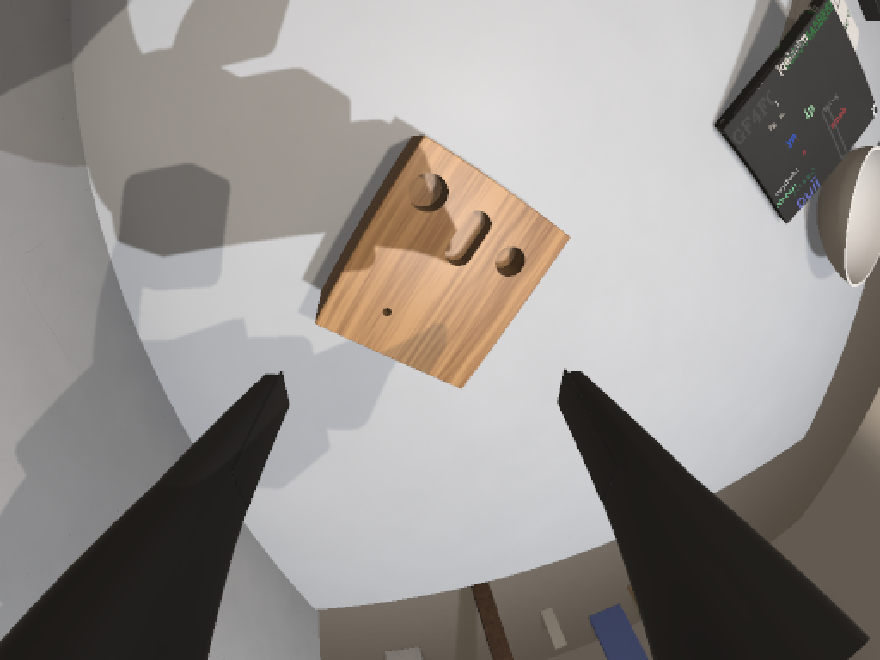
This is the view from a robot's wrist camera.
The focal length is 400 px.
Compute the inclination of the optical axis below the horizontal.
61°
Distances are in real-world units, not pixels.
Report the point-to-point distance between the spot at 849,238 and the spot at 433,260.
18 inches
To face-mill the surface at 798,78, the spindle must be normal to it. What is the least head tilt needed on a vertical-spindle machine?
20°
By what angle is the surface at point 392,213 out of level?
0°
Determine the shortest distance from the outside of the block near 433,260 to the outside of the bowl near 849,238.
11 inches
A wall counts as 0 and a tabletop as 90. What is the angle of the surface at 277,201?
90°
